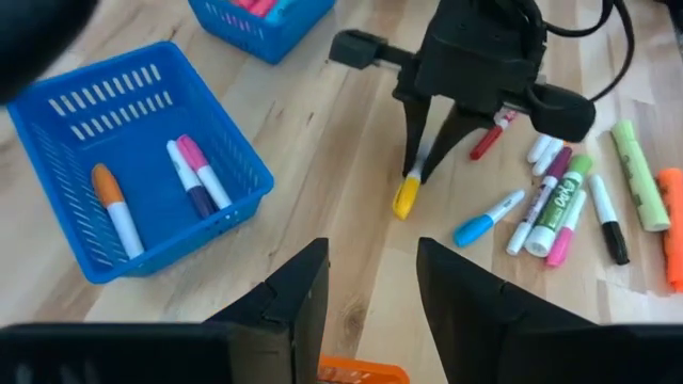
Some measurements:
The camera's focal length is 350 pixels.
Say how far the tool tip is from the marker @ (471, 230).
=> I estimate 18.7 centimetres.
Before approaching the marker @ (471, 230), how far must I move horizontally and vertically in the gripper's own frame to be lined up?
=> Go 9.0 centimetres right and 6.4 centimetres down.
